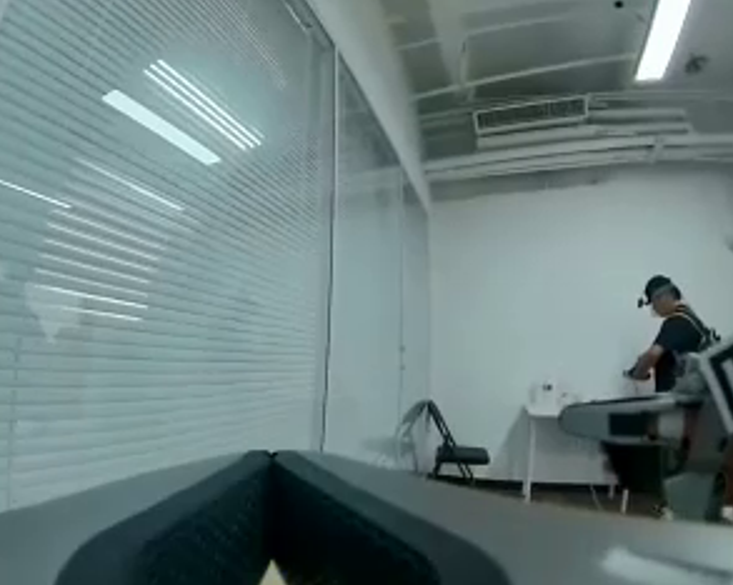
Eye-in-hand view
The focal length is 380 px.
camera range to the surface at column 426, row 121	319.1 centimeters
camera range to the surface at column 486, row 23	233.2 centimeters
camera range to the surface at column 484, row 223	331.7 centimeters
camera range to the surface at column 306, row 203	114.1 centimeters
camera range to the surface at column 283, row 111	102.8 centimeters
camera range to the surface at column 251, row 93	87.1 centimeters
